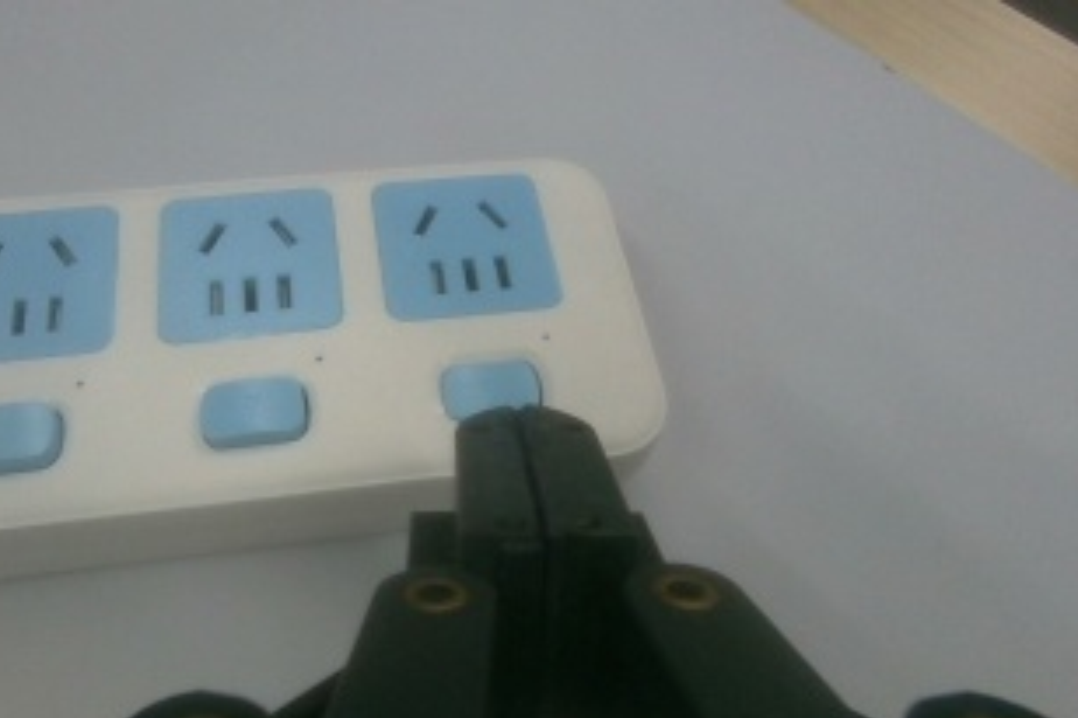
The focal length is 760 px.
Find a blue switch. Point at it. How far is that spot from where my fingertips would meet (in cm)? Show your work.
Where the fingertips would meet: at (510, 464), depth ≈ 11.2 cm
Blue switch: at (491, 383), depth ≈ 14.0 cm
Ahead = object depth − fingertip depth = 14.0 − 11.2 = 2.8 cm
Right of the fingertips ≈ -0.1 cm
Down from the fingertips ≈ -1.3 cm
Total distance = √(ahead² + right² + down²) = √(2.8² + (-0.1)² + (-1.3)²) = 3.1 cm
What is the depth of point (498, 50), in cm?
22.1
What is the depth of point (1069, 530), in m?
0.167
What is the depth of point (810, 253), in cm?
19.7
